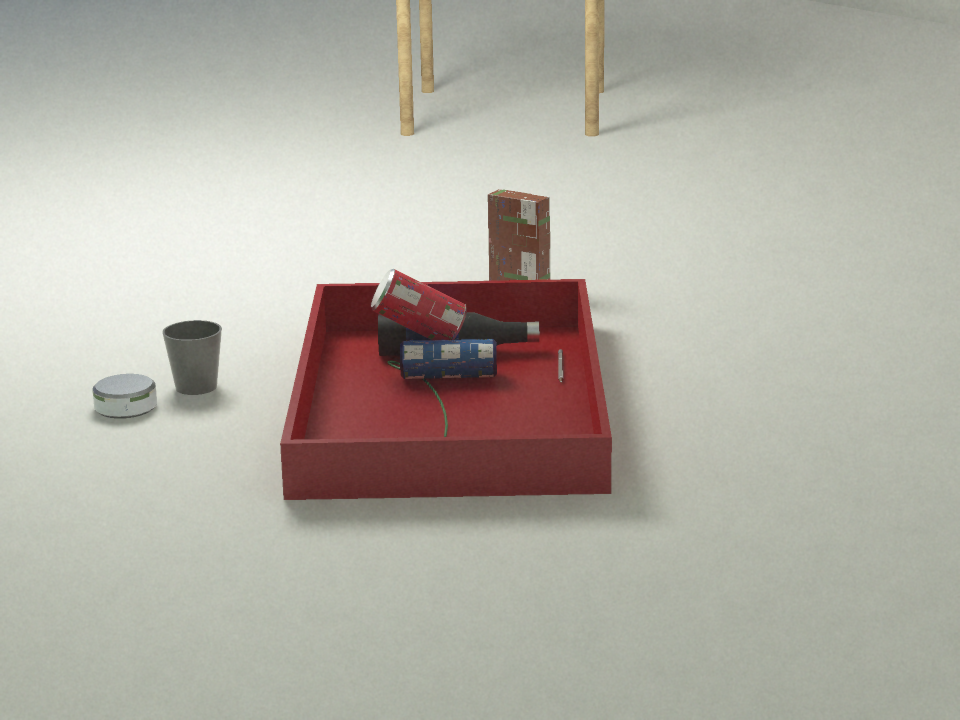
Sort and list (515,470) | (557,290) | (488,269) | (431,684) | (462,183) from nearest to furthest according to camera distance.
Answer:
(431,684) < (515,470) < (557,290) < (488,269) < (462,183)

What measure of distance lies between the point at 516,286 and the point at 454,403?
12.41 inches

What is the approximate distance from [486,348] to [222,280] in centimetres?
64.4

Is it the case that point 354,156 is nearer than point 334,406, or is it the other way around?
point 334,406

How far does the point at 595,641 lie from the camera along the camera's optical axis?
81.20 inches

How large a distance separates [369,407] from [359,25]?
264.1 centimetres

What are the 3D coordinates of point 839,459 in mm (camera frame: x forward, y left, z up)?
(2487, -453, -125)

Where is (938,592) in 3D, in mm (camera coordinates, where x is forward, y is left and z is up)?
(2149, -500, -253)

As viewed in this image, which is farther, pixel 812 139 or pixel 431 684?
pixel 812 139

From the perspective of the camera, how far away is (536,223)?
3027 millimetres

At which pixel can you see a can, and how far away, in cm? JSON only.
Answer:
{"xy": [448, 359], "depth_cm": 272.7}

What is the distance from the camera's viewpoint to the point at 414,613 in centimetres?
212.8

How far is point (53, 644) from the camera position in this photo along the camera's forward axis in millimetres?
2079

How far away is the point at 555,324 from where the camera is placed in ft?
9.682

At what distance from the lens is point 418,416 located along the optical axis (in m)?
2.638

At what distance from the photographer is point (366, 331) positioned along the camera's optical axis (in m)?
2.952

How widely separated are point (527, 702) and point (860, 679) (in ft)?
1.105

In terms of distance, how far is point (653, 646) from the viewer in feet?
6.727
